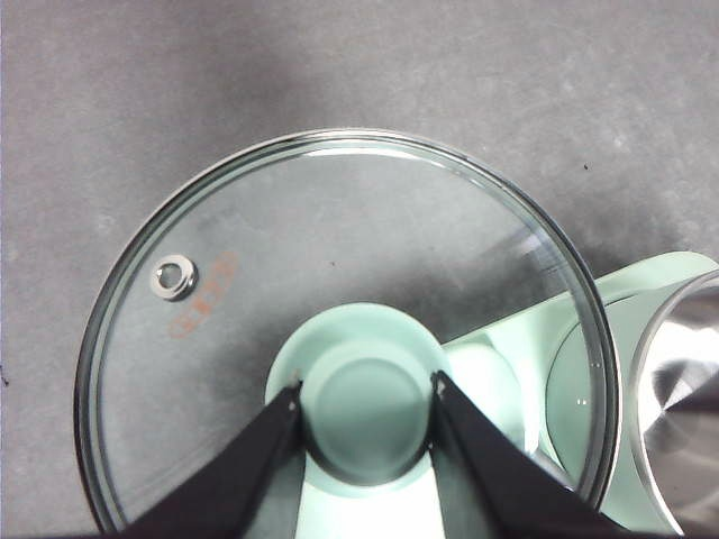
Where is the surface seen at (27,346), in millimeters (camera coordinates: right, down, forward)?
(-230, 52, 347)

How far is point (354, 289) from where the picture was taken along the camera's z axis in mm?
378

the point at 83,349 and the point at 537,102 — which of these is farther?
the point at 537,102

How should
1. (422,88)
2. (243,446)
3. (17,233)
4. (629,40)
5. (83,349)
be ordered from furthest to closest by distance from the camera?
(629,40) → (422,88) → (17,233) → (83,349) → (243,446)

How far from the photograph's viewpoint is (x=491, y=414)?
28.4cm

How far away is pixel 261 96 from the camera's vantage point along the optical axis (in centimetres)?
40.2

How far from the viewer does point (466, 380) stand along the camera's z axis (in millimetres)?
286

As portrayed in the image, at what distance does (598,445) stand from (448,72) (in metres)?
0.347

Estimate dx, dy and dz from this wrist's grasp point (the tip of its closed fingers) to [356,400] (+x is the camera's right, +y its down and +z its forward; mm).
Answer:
(-3, -2, -17)

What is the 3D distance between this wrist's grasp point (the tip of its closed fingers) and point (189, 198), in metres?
0.083

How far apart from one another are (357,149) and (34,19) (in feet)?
1.234

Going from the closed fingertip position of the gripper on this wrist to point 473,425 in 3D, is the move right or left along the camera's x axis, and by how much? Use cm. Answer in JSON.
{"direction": "right", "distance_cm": 1.8}

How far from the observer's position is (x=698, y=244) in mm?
417

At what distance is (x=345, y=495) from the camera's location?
0.113 m

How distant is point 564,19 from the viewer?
44.7 cm

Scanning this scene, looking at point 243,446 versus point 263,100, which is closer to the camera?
point 243,446

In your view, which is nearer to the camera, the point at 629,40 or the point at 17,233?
the point at 17,233

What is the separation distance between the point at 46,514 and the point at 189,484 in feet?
1.091

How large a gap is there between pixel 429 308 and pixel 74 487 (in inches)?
10.51

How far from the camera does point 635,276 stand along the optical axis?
0.359m

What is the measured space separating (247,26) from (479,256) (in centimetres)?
26.2

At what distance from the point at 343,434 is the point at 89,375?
8.6cm

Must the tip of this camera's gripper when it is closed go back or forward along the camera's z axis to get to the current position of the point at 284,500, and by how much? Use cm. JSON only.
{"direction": "back", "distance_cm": 2.5}

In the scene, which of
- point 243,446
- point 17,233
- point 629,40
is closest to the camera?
point 243,446

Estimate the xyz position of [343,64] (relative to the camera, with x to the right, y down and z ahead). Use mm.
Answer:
(-20, -167, 416)

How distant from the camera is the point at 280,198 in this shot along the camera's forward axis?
382 millimetres

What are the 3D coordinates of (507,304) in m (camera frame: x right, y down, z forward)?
(0.106, 0.027, 0.389)
